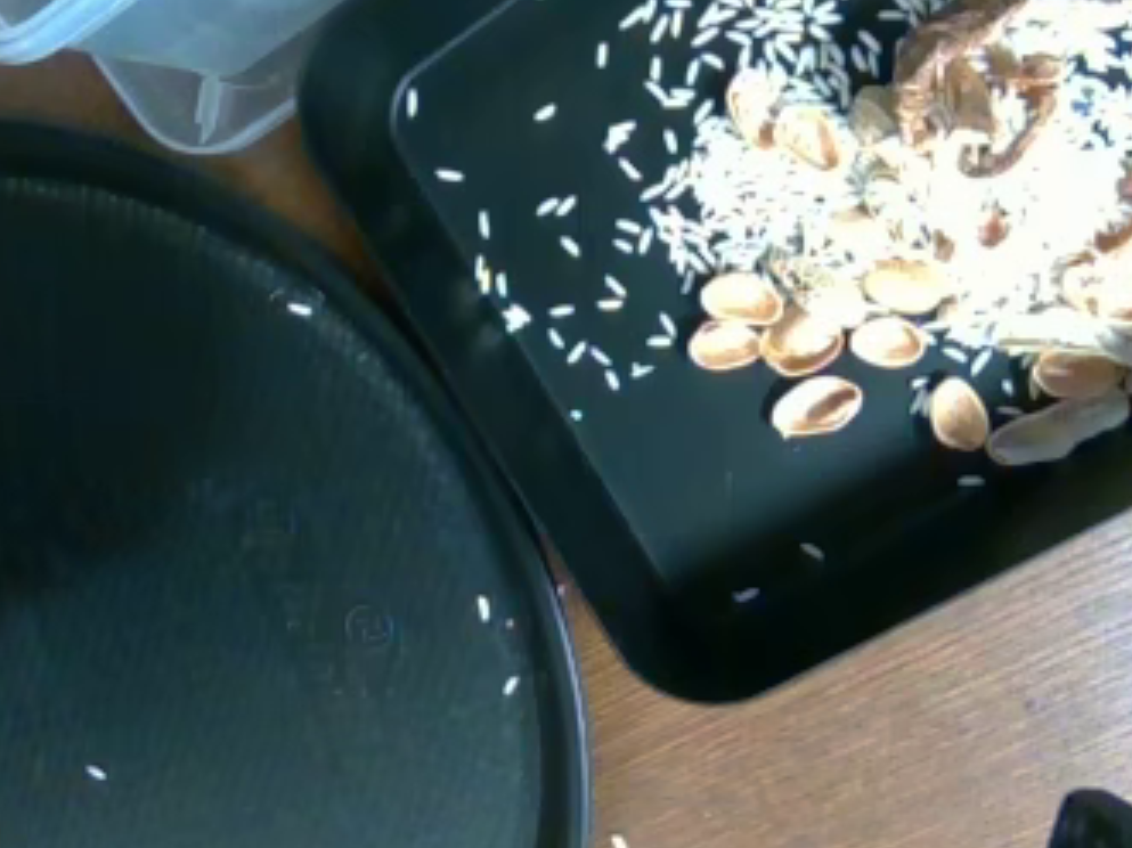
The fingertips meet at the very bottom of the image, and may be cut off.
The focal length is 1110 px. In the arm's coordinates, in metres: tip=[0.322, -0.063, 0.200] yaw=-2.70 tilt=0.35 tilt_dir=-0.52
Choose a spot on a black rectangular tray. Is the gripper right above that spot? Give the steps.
Black rectangular tray: pixel (692, 507)
Going straight down, the gripper lands at: (675, 463)
Error right in the image ≈ 0.005 m
Error up in the image ≈ -0.011 m
Image right, in the arm's axes = (cos(yaw), sin(yaw)) = (cos(-2.70), sin(-2.70)) = (-0.904, -0.427)
Image up, in the arm's axes = (-sin(yaw), cos(yaw)) = (0.427, -0.904)
Move = error right · image right + error up · image up = 0.005 · (-0.904, -0.427) + (-0.011) · (0.427, -0.904) = (-0.009, 0.008) m
Target = tip + move = (0.322, -0.063) + (-0.009, 0.008) = (0.313, -0.055) m
Distance to move = √((-0.009)² + 0.008²) = 0.012 m
Lined up (within 0.02 m)? 0.012 < 0.02, so yes
